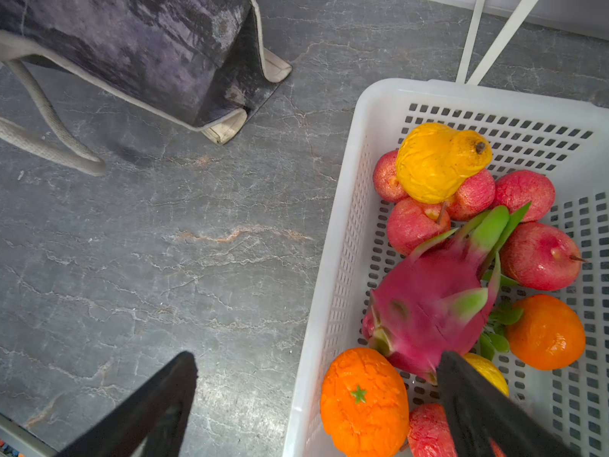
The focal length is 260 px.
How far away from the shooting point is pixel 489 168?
0.278m

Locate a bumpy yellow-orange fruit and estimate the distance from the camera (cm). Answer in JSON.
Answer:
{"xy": [437, 162], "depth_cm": 20.1}

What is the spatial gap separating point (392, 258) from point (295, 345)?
0.143 metres

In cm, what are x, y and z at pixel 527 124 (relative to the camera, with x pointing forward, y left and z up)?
(22.9, -21.0, 9.2)

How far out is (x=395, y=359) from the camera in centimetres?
20.5

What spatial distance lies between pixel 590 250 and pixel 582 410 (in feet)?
0.427

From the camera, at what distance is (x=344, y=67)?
37.3cm

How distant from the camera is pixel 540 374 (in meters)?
0.243

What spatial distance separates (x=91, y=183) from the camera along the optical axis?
37.2 centimetres

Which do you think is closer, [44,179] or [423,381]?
[423,381]

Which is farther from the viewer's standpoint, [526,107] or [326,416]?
[526,107]

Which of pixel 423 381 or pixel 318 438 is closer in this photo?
pixel 318 438

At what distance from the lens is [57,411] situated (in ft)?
0.993

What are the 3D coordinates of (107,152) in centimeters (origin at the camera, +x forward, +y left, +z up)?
(38.2, 28.5, 10.4)

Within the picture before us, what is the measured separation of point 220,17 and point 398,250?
284mm

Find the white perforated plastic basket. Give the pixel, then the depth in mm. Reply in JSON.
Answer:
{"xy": [342, 222], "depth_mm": 210}

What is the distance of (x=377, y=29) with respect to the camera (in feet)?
1.262

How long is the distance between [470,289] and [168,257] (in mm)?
328

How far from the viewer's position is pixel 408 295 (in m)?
0.202
